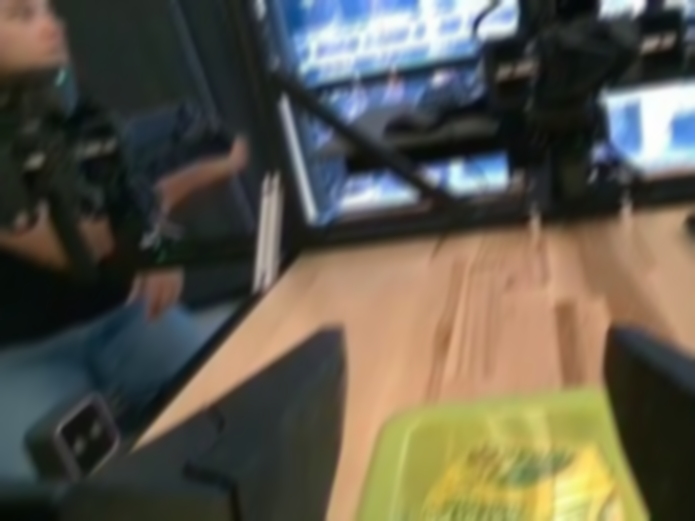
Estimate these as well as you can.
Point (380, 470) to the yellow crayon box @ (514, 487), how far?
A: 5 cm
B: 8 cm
B

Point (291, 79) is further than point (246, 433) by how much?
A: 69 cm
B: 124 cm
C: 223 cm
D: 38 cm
A

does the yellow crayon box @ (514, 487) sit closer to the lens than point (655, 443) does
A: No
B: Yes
A

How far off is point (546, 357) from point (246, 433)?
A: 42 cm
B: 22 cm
A

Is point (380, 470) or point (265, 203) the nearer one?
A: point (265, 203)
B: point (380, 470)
B

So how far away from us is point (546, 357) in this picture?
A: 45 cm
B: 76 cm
A

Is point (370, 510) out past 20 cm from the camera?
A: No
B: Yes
B

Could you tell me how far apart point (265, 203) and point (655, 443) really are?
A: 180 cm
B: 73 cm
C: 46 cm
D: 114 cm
B

